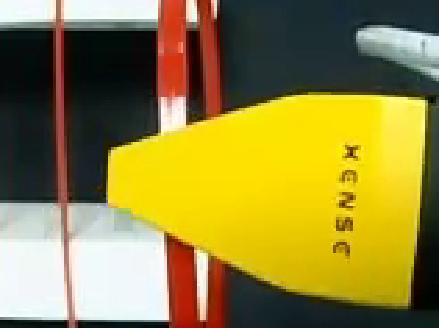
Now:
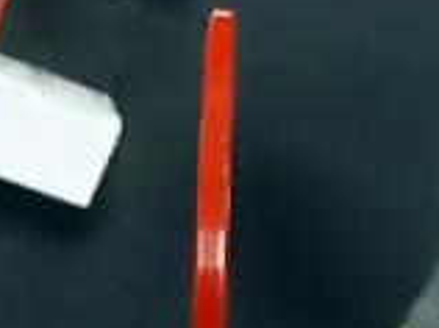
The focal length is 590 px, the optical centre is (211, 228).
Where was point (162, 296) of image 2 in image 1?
out of view
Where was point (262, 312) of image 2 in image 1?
out of view
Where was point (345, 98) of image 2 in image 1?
hidden
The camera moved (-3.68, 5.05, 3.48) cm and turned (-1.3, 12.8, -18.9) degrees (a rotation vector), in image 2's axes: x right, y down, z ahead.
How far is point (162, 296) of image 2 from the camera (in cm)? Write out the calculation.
Match in image 1: out of view, so can't triangulate
Depth ≈ 55.9 cm
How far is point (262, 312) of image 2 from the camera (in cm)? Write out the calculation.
Match in image 1: out of view, so can't triangulate
Depth ≈ 59.1 cm
